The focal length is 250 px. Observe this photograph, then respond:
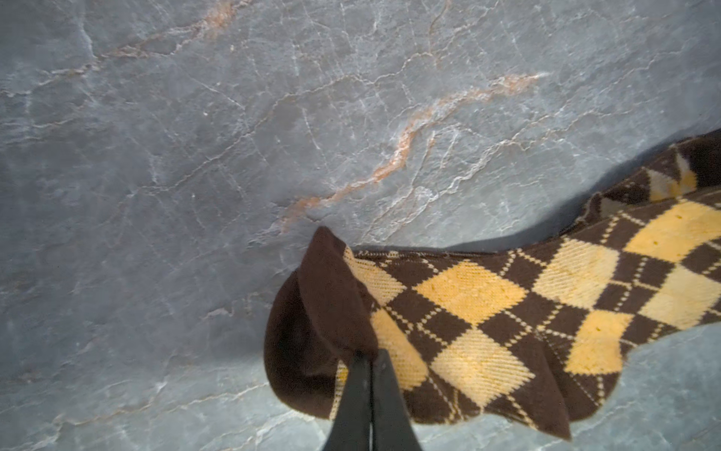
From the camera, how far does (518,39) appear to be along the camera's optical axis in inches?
5.89

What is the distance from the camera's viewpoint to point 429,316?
139 millimetres

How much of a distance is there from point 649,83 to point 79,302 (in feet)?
1.127

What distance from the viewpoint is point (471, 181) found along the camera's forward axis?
0.146m

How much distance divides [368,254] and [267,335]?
0.214 ft

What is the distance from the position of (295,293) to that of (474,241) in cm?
10.3

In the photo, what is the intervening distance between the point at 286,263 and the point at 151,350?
7.7cm

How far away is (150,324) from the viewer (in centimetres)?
12.7

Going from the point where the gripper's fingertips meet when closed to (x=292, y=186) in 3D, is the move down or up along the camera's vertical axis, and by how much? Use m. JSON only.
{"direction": "up", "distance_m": 0.068}

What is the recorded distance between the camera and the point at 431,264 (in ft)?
0.461

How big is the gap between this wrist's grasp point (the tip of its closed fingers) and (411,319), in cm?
5.0

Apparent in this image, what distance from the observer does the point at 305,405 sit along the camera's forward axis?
0.432 feet

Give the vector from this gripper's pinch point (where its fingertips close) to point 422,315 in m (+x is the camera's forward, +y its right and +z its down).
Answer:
(0.043, 0.032, -0.003)

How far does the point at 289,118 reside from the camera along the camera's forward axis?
0.439 ft

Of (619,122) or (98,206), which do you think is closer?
(98,206)

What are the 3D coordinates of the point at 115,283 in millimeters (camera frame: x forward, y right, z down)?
(125, -122, 28)

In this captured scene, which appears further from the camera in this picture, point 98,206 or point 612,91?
point 612,91

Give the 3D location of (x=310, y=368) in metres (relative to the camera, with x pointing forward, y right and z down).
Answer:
(0.132, -0.027, 0.071)

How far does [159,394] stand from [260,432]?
0.054m

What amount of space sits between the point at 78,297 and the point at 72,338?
0.019 metres

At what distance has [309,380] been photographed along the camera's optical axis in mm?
132

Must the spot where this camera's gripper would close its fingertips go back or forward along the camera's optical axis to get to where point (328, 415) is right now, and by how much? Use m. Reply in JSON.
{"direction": "forward", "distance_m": 0.038}

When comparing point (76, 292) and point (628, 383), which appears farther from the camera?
point (628, 383)

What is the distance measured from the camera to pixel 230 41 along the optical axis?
130 mm

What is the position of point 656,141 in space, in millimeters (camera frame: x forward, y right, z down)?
(161, 188, -49)
